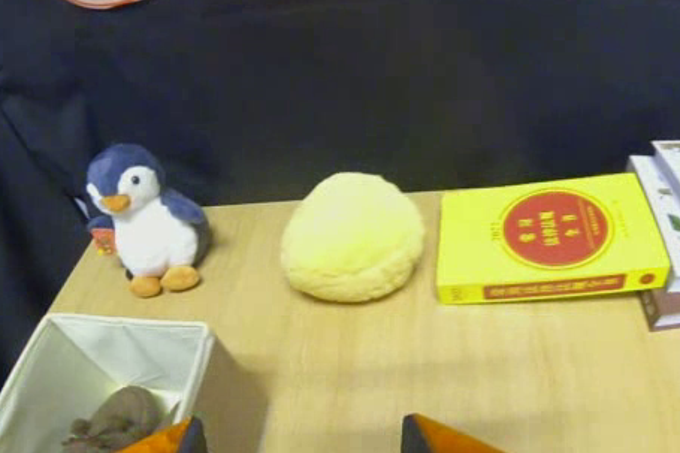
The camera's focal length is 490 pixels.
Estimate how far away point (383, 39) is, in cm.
62.3
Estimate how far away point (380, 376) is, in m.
0.487
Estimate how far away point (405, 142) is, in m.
0.733
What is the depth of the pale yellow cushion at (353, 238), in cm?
55.0
